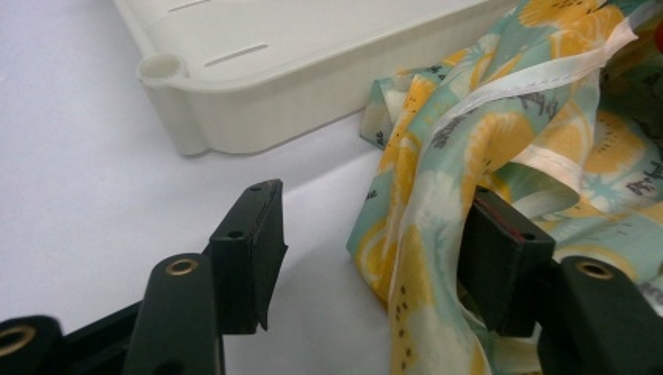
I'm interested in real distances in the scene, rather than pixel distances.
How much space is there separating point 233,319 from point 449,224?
4.5 cm

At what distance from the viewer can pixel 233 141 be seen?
0.420ft

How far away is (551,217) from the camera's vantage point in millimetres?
99

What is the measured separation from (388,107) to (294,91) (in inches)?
1.43

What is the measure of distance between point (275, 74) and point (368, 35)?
0.132 feet

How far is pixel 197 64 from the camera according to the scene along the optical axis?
0.170 metres

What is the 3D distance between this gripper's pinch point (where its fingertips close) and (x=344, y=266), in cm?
2.0

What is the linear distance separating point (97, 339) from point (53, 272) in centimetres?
7.6

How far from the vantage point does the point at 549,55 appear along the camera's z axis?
0.307 feet

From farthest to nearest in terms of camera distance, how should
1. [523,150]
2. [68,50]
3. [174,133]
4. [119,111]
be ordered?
[68,50] > [119,111] > [174,133] > [523,150]

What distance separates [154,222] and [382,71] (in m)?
0.105

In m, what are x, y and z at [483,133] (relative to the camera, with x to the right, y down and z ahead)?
(0.036, -0.012, 0.078)

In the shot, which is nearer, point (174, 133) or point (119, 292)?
point (119, 292)

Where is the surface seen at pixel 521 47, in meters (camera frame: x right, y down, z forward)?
(0.057, -0.041, 0.099)

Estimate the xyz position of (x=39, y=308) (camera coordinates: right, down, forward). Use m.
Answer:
(-0.087, 0.037, 0.101)

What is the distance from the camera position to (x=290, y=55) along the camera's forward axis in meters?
0.178

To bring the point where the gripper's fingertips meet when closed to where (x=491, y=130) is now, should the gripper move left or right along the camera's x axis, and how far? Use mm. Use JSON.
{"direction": "right", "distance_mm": 27}

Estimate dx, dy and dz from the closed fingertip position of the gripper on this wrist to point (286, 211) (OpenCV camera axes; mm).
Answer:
(-26, 2, 12)

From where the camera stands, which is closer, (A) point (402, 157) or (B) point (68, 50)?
(A) point (402, 157)

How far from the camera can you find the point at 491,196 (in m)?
0.077

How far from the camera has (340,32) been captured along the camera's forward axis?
0.635 ft

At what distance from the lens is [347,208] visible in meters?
0.125

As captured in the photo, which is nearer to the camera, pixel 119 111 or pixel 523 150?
pixel 523 150

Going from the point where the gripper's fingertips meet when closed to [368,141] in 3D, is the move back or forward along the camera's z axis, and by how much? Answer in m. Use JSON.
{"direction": "forward", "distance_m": 0.033}

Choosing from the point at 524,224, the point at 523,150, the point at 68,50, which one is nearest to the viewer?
the point at 524,224

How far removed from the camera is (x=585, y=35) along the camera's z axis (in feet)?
0.315

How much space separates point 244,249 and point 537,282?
2.13 inches
